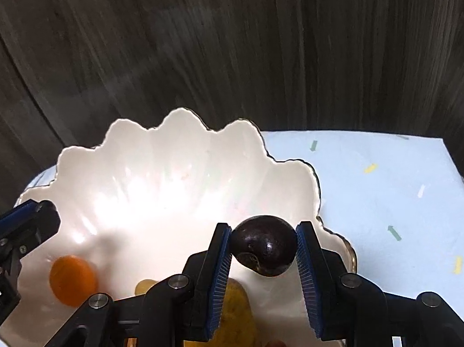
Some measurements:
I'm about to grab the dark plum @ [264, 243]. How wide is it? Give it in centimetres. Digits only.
2.8
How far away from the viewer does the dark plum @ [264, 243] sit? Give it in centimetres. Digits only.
10.7
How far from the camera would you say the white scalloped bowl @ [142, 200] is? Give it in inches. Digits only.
9.1
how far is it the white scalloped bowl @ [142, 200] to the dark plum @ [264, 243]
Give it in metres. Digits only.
0.168
